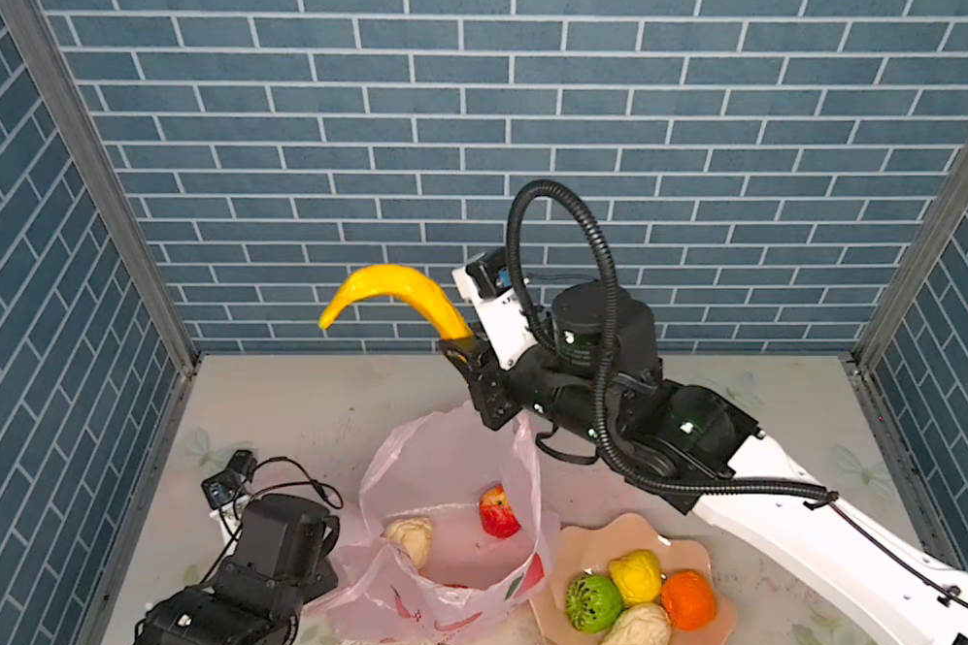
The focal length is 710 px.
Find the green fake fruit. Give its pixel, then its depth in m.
(594, 604), 0.869 m
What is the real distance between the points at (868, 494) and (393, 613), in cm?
72.1
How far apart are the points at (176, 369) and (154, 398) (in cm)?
9.8
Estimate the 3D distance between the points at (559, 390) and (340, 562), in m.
0.357
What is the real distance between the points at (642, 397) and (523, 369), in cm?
10.9
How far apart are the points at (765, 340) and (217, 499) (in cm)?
97.8
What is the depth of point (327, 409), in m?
1.163
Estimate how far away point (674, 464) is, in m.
0.496
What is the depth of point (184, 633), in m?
0.501
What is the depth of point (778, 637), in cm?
92.1
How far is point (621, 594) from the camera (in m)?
0.902
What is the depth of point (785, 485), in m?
0.487
